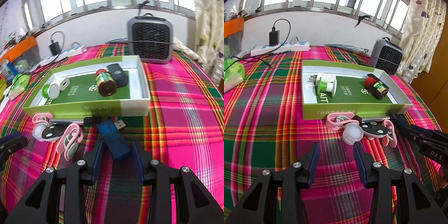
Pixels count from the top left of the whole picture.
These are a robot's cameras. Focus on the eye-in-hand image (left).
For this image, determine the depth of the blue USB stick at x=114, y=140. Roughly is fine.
It's 12cm away.
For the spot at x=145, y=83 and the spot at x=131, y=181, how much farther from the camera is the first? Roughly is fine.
Approximately 5cm.
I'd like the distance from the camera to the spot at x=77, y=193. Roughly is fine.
I'd say 5cm.
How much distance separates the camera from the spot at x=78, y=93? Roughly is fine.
About 20cm.
